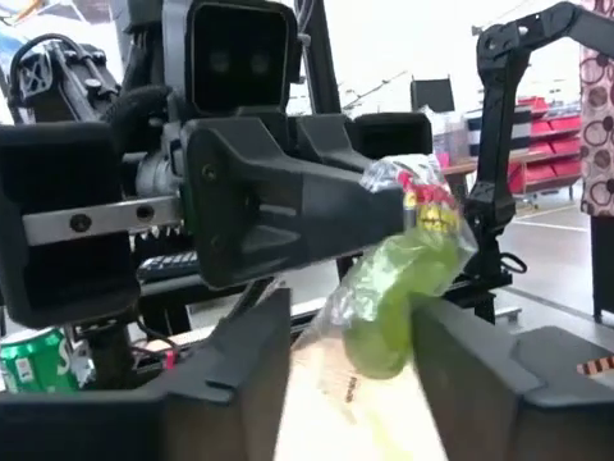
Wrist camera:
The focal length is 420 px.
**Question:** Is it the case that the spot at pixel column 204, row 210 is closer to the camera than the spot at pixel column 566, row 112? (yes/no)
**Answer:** yes

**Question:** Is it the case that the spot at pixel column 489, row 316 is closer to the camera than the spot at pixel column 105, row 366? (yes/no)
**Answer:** no

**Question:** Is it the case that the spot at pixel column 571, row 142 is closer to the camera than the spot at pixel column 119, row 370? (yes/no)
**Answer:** no

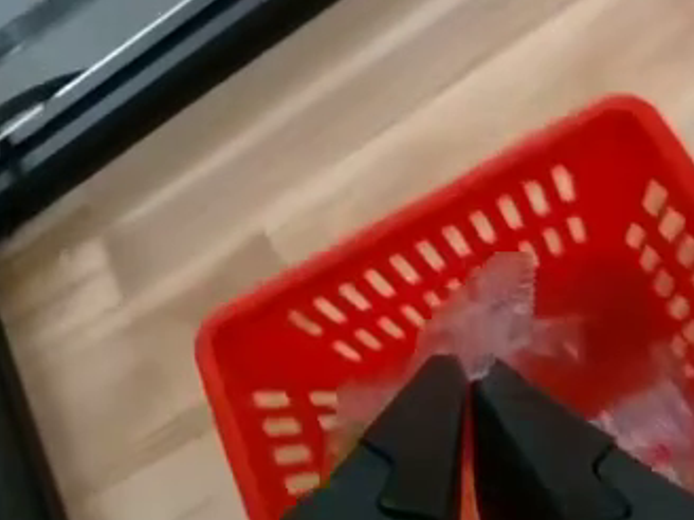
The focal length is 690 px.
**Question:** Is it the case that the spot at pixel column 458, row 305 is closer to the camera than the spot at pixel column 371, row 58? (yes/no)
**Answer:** yes

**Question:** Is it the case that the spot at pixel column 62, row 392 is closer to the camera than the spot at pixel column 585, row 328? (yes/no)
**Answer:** no

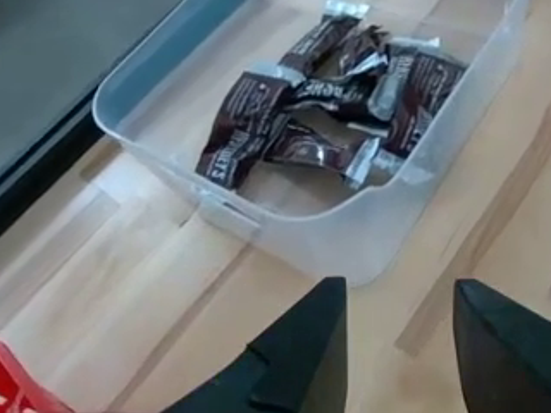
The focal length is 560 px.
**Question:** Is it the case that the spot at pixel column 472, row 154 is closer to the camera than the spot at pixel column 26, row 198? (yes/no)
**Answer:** yes

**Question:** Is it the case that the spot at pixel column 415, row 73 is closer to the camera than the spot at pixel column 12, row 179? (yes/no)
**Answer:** yes

